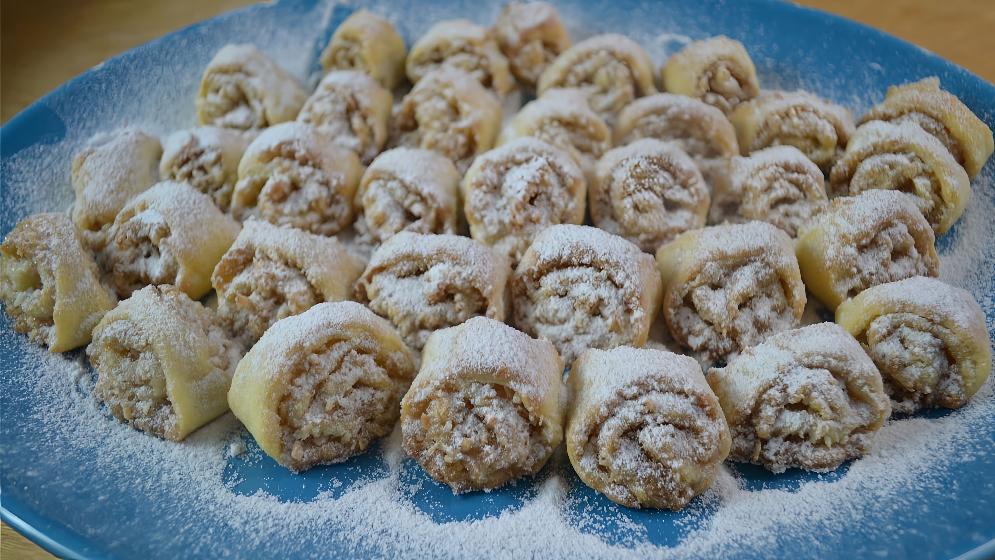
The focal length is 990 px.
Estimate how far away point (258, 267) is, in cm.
26.0
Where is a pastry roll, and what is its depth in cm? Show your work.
Pixel: (802, 399)
Opposite edges: (722, 409), (884, 391)
Apparent size = √((884 − 722)² + (409 − 391)²) = 163 px
Real size ≈ 3.7 cm
Depth = focal length × real size / apparent size = 990 × 3.7 / 163 = 22.5 cm
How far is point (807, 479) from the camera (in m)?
0.224
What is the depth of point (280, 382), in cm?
22.8
